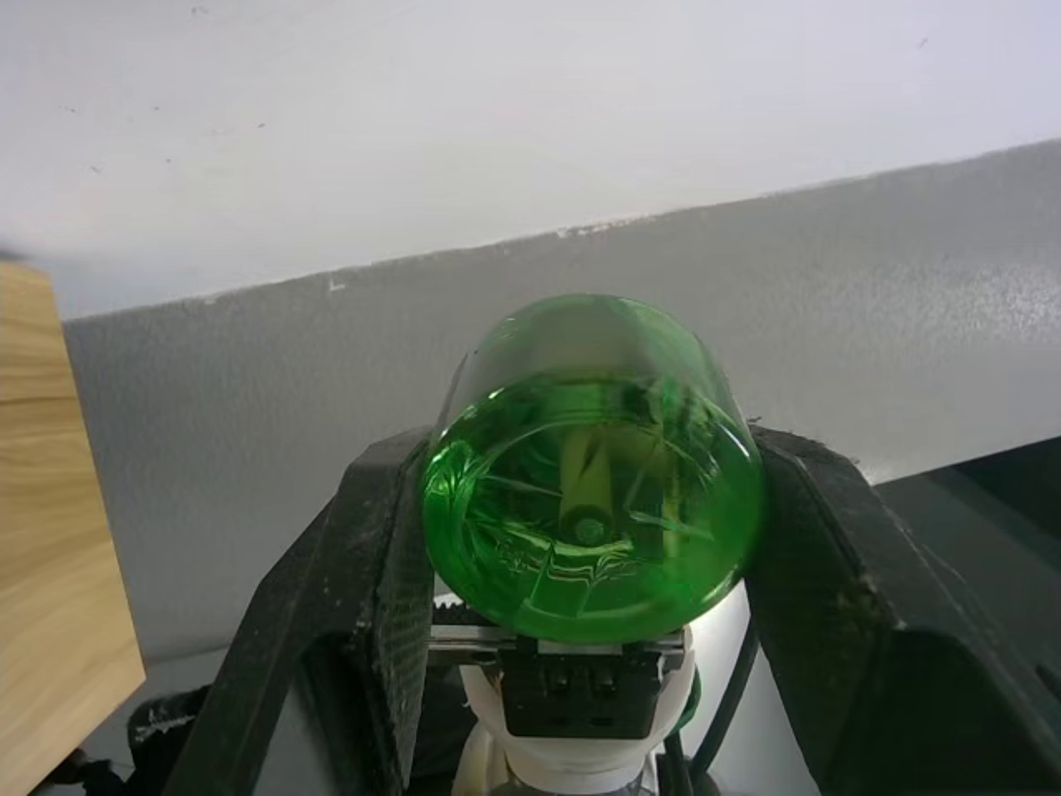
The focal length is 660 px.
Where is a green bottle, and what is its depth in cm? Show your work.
Pixel: (594, 476)
Edge pixels: (426, 469), (760, 469)
Size in the image = 760 - 426 = 334 px
Physical size ~ 4.0 cm
Distance = focal length * physical size / size in the image = 660 * 4.0 / 334 = 7.9 cm
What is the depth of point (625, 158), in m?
0.512
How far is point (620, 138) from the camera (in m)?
0.463
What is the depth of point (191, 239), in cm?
46.5
